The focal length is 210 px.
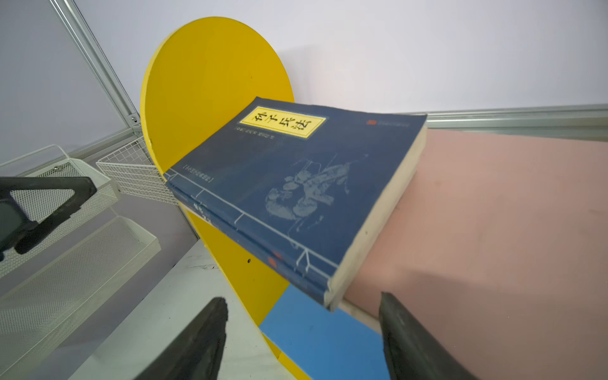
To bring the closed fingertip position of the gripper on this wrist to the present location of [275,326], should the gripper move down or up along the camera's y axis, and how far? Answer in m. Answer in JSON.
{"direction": "down", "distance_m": 0.173}

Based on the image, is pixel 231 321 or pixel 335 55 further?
pixel 231 321

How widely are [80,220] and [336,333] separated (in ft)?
1.758

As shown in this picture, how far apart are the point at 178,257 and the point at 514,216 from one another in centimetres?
88.6

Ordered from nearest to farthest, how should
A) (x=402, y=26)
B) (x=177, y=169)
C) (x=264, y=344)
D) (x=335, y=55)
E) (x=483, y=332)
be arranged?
(x=483, y=332) < (x=177, y=169) < (x=402, y=26) < (x=335, y=55) < (x=264, y=344)

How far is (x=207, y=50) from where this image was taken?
0.210 metres

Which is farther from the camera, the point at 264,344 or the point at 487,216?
the point at 264,344

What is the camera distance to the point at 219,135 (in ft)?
0.723

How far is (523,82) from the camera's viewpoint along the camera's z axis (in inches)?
9.38

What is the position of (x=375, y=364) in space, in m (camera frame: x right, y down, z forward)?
(0.105, 0.234, 0.294)

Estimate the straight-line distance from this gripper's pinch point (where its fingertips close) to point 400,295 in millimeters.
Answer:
52

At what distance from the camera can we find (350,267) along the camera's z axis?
108 mm

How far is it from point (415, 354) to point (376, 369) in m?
0.304

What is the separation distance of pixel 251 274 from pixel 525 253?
0.994 ft

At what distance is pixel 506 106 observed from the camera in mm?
255

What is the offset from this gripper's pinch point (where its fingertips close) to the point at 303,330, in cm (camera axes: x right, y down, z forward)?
(0.7, 17.2, 25.2)

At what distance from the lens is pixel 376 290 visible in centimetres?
11.0

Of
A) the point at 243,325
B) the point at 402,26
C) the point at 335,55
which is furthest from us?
the point at 243,325

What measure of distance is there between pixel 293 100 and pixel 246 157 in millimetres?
173

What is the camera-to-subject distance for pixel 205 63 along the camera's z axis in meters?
0.211

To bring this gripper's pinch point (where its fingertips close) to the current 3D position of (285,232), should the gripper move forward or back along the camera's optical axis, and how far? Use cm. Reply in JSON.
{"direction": "forward", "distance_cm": 2.1}

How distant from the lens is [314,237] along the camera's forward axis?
10.9cm

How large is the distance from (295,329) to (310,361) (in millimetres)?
48

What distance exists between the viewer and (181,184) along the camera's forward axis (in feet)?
0.586

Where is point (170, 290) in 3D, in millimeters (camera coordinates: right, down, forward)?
(-385, 296, 634)

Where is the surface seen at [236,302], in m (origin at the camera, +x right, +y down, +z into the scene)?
(-0.168, 0.291, 0.564)

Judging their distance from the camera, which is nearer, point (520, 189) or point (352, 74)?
point (520, 189)
